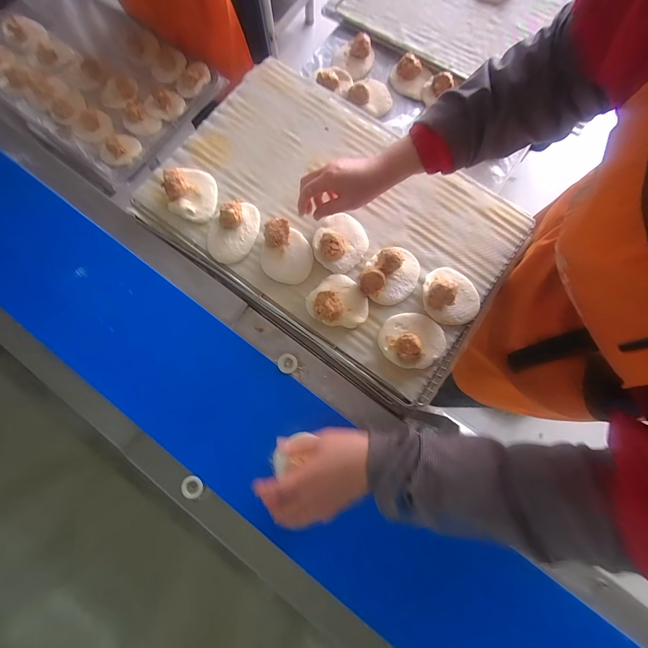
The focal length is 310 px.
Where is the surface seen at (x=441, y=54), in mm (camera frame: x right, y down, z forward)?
(248, -568, 649)

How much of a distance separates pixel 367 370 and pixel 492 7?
83.8 centimetres

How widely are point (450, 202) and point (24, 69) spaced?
3.781 ft

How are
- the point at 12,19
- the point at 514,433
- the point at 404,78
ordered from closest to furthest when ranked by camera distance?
the point at 404,78 < the point at 12,19 < the point at 514,433

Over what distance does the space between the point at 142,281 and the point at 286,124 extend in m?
0.39

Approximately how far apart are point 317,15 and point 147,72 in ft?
4.34

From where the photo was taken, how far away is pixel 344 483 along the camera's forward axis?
0.34 metres

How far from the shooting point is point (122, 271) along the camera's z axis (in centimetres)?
52.3

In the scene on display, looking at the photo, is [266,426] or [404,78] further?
[404,78]

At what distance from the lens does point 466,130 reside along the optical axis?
380mm

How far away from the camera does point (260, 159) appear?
1.872ft

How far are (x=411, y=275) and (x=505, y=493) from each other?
325 mm

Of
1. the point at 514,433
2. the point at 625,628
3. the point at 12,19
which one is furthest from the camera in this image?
the point at 514,433

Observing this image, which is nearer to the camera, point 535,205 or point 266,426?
point 266,426

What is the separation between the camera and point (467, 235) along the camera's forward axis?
529mm

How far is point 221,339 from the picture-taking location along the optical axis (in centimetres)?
53.6

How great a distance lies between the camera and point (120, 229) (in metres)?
0.54

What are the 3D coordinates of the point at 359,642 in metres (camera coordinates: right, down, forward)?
(0.082, 0.736, 0.712)

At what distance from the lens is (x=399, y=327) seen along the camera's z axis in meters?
0.49

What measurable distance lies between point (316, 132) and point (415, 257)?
30.5 cm

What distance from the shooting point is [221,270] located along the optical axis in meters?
0.53

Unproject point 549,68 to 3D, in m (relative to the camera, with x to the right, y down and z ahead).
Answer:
(0.236, -0.267, 0.322)

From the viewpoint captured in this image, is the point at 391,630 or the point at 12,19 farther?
the point at 12,19
